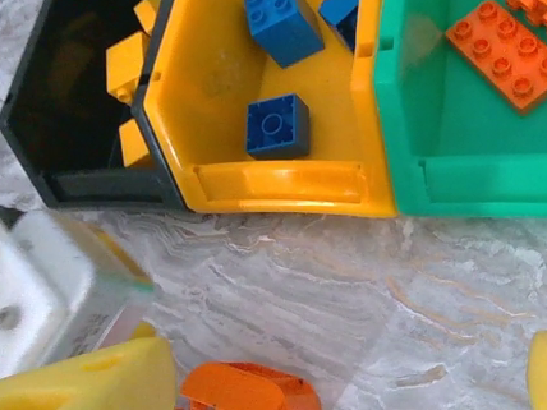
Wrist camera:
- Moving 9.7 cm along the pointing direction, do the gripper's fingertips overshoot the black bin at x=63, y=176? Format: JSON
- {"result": false}
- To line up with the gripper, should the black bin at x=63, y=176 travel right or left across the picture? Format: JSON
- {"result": "right"}
